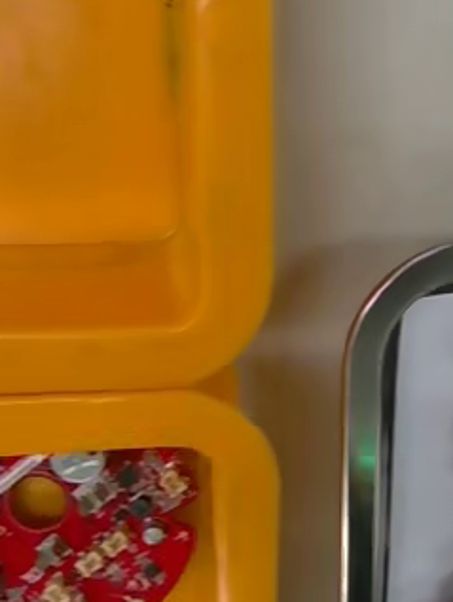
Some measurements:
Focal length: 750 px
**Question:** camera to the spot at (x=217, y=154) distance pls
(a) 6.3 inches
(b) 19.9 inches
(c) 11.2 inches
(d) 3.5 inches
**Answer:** a

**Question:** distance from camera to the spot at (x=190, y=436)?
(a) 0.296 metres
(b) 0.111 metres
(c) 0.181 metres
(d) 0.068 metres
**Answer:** c

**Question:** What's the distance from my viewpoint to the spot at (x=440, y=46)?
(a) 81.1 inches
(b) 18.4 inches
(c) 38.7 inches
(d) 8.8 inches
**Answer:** d

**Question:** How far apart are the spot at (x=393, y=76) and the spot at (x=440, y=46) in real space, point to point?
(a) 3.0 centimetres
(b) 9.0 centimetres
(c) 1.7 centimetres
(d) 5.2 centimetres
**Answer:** c

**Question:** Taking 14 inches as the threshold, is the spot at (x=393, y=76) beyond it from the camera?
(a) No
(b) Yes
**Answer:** a

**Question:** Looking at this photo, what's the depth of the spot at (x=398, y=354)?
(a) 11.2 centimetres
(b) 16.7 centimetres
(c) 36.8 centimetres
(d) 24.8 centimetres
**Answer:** d

